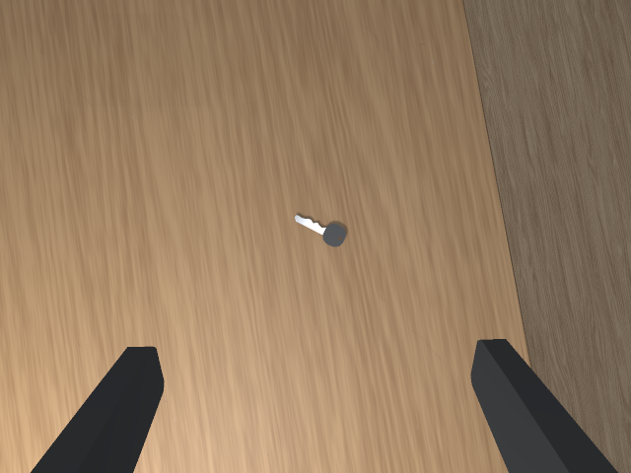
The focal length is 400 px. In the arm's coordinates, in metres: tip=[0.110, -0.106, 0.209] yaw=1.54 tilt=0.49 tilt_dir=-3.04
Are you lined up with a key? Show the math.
Key: pixel (326, 233)
Going straight down, the gripper lands at: (335, 282)
Error right in the picture ≈ -0.008 m
Error up in the picture ≈ 0.051 m
Picture right, in the arm's axes = (cos(yaw), sin(yaw)) = (cos(1.54), sin(1.54)) = (0.031, 1.000)
Picture up, in the arm's axes = (-sin(yaw), cos(yaw)) = (-1.000, 0.031)
Move = error right × picture right + error up × picture up = -0.008 × (0.031, 1.000) + 0.051 × (-1.000, 0.031) = (-0.051, -0.006) m
Target = tip + move = (0.110, -0.106) + (-0.051, -0.006) = (0.059, -0.112) m
Distance to move = √((-0.051)² + (-0.006)²) = 0.051 m
Lined up (within 0.02 m)? 0.051 ≥ 0.02, so no
